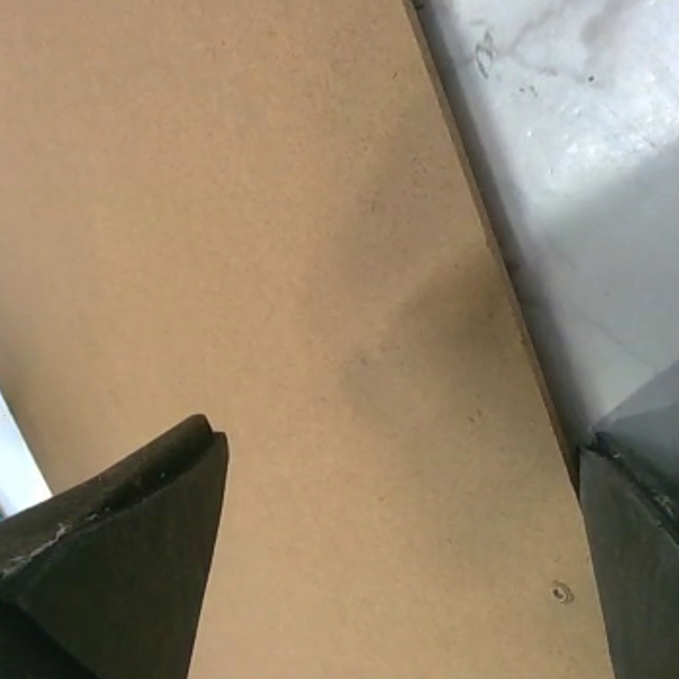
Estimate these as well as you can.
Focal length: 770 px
**Question:** Am I to the right of the brown backing board located at 156,115, meaning I should slide left?
**Answer:** Yes.

**Question:** How far in front of the tool tip does the brown backing board located at 156,115 sit along the gripper's pointing direction, ignoring sideways offset? (Unit: millimeters) A rough figure will do. Digits only.
**Answer:** 87

